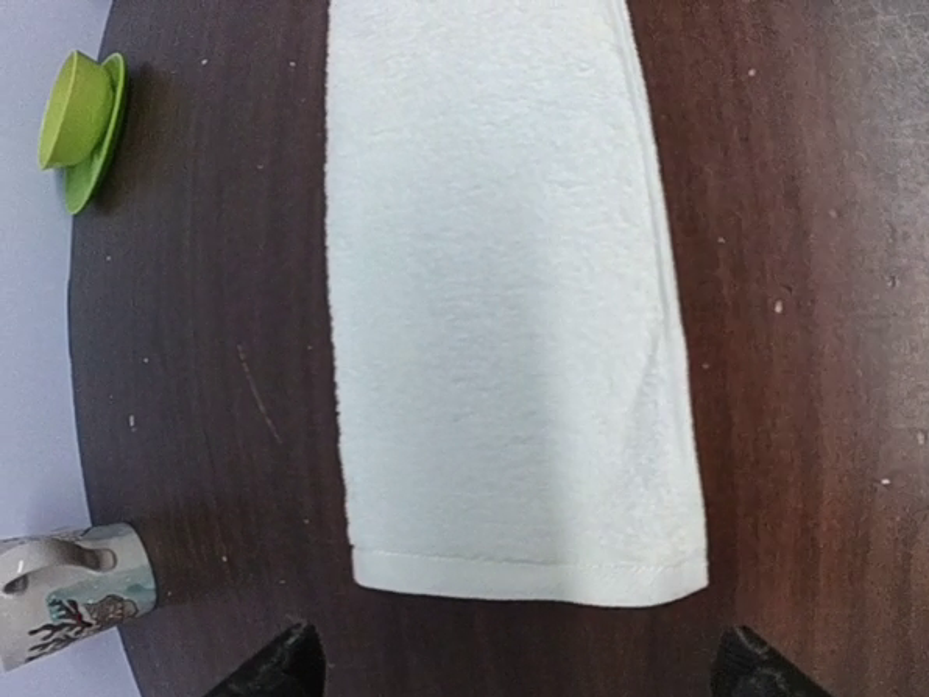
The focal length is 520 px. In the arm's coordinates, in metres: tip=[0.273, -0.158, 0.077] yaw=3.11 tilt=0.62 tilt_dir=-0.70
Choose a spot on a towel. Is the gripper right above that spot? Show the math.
Towel: pixel (518, 451)
Going straight down, the gripper lands at: (623, 558)
Error right in the image ≈ -0.034 m
Error up in the image ≈ 0.031 m
Image right, in the arm's axes = (cos(yaw), sin(yaw)) = (cos(3.11), sin(3.11)) = (-1.000, 0.032)
Image up, in the arm's axes = (-sin(yaw), cos(yaw)) = (-0.032, -1.000)
Move = error right × image right + error up × image up = -0.034 × (-1.000, 0.032) + 0.031 × (-0.032, -1.000) = (0.033, -0.032) m
New position = tip + move = (0.273, -0.158) + (0.033, -0.032) = (0.306, -0.190) m
Length of the move = √(0.033² + (-0.032)²) = 0.046 m
Lined up (within 0.02 m)? 0.046 ≥ 0.02, so no
